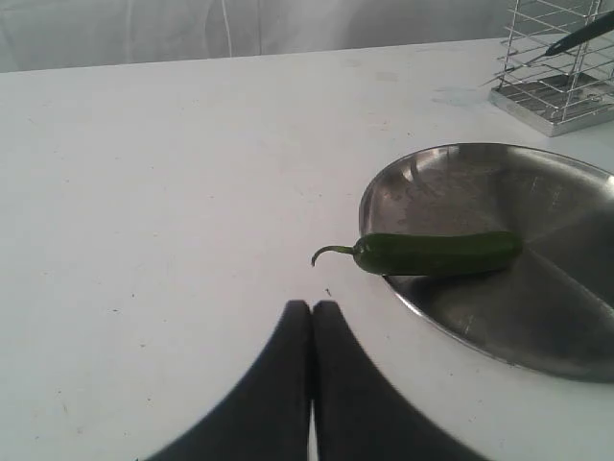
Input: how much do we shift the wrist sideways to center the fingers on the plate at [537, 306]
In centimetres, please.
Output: 15.3 to the right
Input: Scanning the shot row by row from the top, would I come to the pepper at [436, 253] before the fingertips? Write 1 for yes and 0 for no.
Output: 1
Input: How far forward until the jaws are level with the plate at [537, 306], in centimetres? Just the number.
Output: 17.4
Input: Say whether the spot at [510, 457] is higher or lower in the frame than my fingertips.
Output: lower
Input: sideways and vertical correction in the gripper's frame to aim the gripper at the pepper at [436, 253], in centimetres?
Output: 8.8 to the right; 6.9 down
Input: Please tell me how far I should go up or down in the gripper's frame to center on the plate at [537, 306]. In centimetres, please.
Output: 10.1 down
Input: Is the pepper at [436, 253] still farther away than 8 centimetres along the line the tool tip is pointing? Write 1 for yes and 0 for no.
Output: 1
